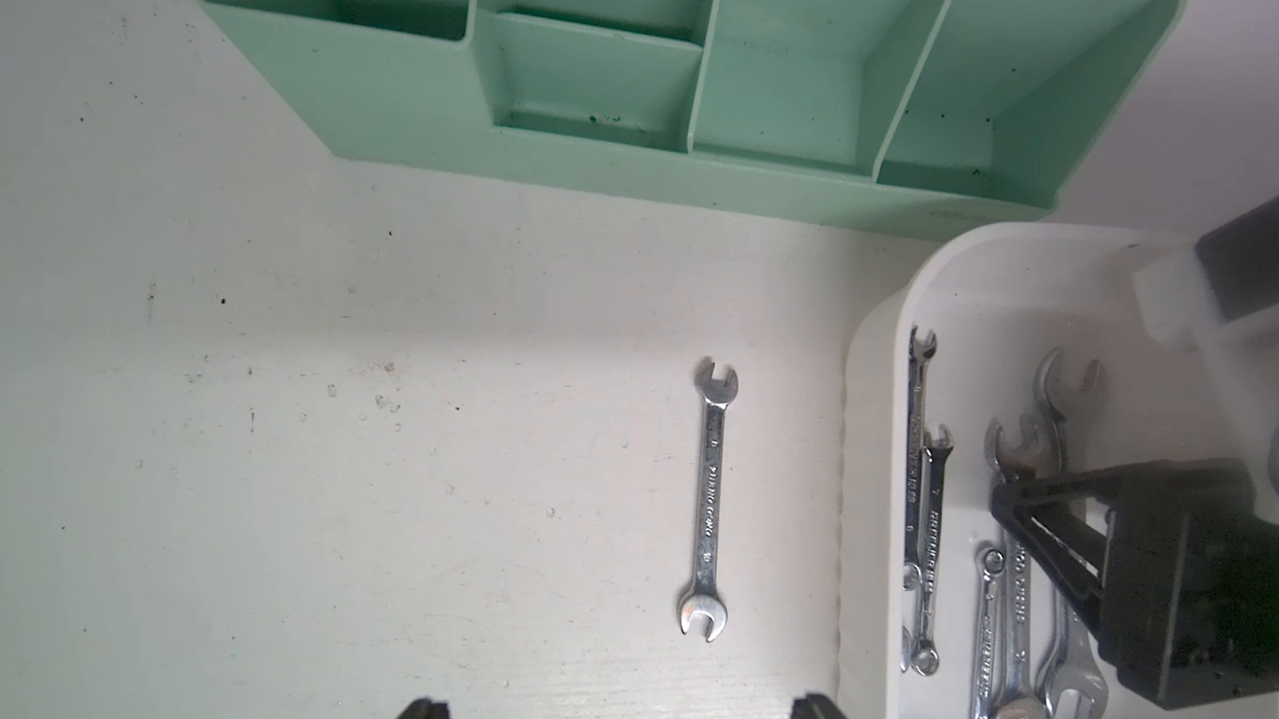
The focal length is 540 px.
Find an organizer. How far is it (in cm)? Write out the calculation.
Location: (898, 87)
Endpoints: (277, 90), (1126, 90)
Apparent span = 1126 − 277 = 849 px
True span ≈ 32.8 cm
Distance = focal length × true span ÷ apparent span = 540 × 32.8 ÷ 849 = 20.9 cm
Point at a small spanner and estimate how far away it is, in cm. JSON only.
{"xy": [989, 554], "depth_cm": 26.8}
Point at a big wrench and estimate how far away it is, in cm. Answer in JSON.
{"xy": [1069, 672], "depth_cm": 26.8}
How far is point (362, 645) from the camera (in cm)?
24.8
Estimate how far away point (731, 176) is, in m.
0.23
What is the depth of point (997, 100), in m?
0.26
